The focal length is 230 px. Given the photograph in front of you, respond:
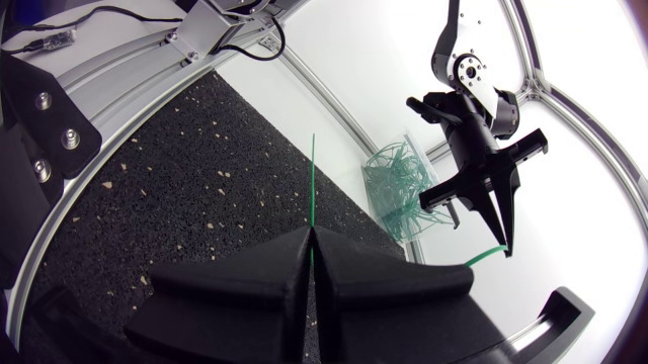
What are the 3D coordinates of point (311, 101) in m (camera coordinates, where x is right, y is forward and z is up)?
(-0.009, 0.601, 0.186)

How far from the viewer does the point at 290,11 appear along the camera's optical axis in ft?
1.662

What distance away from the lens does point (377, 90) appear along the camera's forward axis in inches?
26.96

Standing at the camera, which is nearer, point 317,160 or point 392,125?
point 317,160

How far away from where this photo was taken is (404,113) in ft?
2.398

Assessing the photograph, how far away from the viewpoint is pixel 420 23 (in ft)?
1.737

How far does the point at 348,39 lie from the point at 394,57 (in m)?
0.149

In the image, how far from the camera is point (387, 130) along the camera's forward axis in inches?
30.60

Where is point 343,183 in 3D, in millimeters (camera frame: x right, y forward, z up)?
(61, 481, -27)

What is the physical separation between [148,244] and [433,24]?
0.793m

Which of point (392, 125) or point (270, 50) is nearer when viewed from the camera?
point (270, 50)

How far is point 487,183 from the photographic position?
17.9cm

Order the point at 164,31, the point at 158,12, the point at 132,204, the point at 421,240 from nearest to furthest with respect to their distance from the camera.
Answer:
1. the point at 132,204
2. the point at 164,31
3. the point at 158,12
4. the point at 421,240

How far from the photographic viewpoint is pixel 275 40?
0.549m

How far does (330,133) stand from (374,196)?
19.3 cm

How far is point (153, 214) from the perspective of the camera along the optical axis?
136 mm

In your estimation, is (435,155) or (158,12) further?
(435,155)

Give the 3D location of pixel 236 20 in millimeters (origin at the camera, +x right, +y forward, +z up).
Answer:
(-95, 226, 183)

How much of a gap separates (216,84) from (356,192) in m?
0.375

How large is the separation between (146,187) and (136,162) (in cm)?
2.3

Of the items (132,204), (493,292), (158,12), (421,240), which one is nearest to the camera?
(132,204)

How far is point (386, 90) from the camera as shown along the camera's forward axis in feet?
2.238

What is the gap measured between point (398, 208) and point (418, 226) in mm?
98
